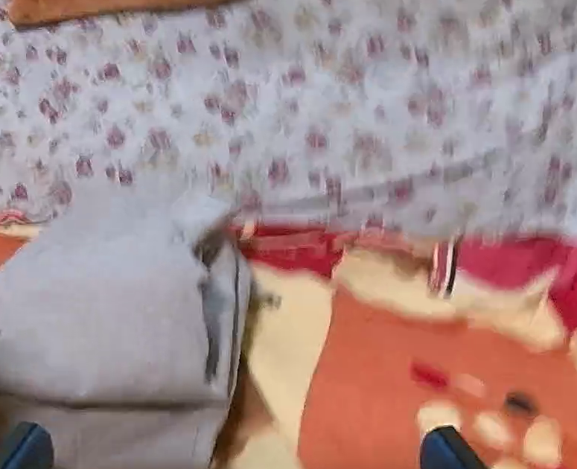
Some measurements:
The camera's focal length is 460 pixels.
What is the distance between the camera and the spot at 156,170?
Maybe 55.9 cm.
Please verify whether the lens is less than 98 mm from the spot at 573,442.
no
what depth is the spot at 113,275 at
The spot at 113,275 sits about 27.0 cm away.
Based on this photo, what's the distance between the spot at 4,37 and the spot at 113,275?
Roughly 59.8 cm in a straight line.
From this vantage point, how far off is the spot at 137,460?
20.7 cm.
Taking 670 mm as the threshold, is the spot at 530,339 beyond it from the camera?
no
